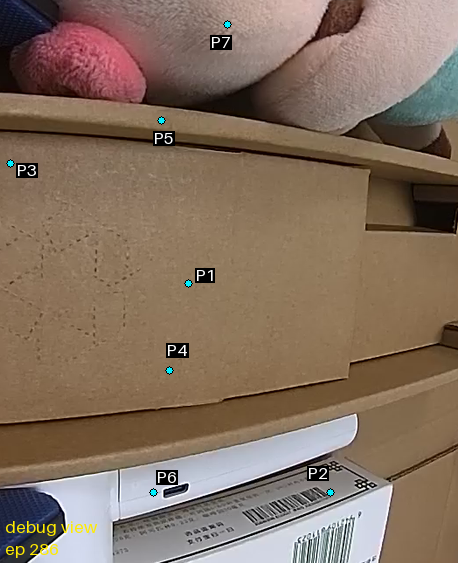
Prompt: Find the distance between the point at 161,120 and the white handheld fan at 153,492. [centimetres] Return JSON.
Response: {"value_cm": 10.8}

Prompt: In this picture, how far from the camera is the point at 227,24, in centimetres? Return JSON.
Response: {"value_cm": 10.0}

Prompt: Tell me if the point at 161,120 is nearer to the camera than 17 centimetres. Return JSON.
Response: {"value": true}

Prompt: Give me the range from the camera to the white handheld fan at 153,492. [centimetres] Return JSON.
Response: {"value_cm": 15.5}

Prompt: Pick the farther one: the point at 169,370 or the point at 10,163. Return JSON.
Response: {"value": "point at 169,370"}

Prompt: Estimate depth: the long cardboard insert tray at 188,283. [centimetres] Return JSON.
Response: {"value_cm": 14.1}

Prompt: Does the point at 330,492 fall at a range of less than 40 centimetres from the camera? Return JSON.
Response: {"value": true}

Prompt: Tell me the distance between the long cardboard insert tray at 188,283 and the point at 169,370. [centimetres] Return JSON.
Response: {"value_cm": 2.4}

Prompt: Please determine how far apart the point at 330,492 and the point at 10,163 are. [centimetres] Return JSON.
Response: {"value_cm": 17.9}

